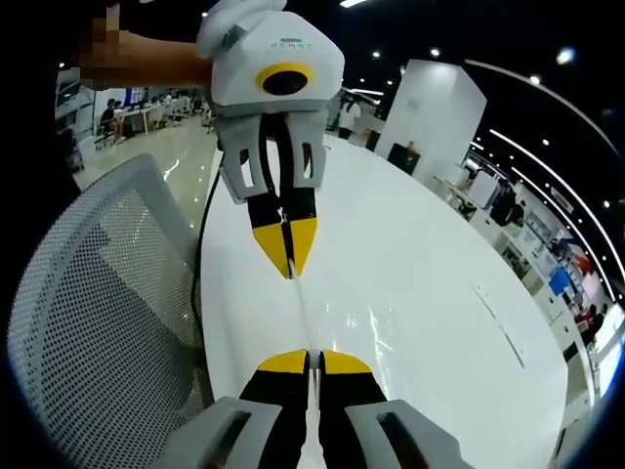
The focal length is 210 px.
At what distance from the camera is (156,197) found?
21.2 centimetres

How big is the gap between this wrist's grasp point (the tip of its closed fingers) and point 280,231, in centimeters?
8.6

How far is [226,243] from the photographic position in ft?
1.006

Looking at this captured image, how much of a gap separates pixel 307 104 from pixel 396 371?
0.971ft

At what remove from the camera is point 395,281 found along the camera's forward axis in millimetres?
353

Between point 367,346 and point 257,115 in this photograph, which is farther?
point 367,346

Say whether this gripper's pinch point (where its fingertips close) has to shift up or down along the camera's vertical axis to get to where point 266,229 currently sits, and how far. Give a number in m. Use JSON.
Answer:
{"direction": "up", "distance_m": 0.071}

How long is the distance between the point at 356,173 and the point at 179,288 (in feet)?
2.627

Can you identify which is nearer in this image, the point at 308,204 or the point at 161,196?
the point at 308,204

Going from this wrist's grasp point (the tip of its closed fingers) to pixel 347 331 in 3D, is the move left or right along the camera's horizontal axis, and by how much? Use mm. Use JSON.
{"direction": "right", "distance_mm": 33}

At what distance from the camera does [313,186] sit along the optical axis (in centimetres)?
16.1

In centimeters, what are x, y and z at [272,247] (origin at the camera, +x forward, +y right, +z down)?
(16.5, -3.2, -0.2)

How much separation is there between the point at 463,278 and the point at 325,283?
0.403 meters

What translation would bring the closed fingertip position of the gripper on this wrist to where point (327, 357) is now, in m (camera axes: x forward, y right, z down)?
(-0.030, -0.004, 0.001)

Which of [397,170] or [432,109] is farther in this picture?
[432,109]

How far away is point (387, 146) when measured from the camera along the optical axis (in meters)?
2.708

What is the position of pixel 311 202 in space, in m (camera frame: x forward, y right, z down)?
(0.163, -0.001, -0.038)

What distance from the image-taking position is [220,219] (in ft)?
1.141

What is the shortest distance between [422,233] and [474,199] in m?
2.155

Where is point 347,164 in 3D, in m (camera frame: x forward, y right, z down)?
(0.900, 0.160, -0.398)

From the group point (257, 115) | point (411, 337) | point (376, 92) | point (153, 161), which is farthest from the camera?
point (376, 92)

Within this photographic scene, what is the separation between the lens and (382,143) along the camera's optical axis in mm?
2744

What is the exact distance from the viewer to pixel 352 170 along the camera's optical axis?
2.781ft

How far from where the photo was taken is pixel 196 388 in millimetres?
151

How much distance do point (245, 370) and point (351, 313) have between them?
159mm

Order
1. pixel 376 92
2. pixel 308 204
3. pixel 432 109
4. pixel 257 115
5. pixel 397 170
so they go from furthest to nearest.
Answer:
pixel 376 92
pixel 432 109
pixel 397 170
pixel 308 204
pixel 257 115

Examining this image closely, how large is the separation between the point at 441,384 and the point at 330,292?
224 millimetres
